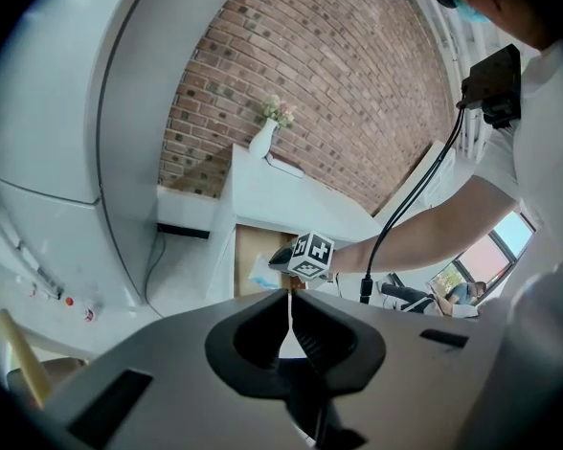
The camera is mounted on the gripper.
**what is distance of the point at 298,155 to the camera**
Somewhere near 101.0 cm.

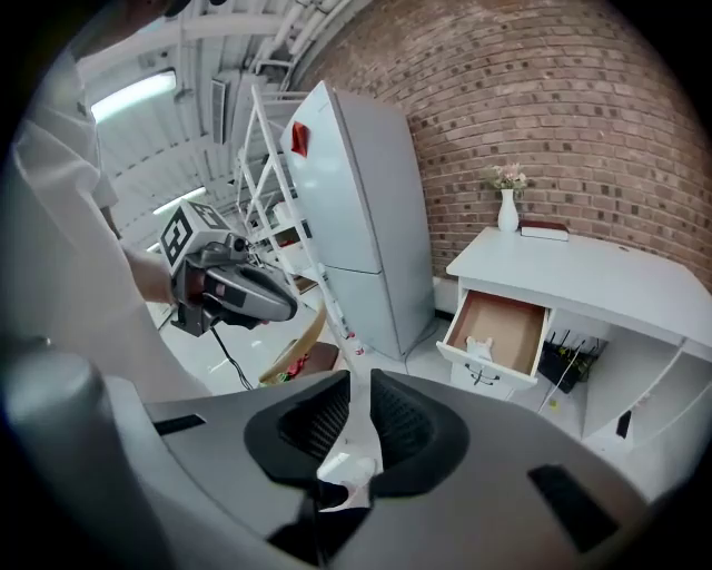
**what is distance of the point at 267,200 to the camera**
Somewhere near 188.1 cm.

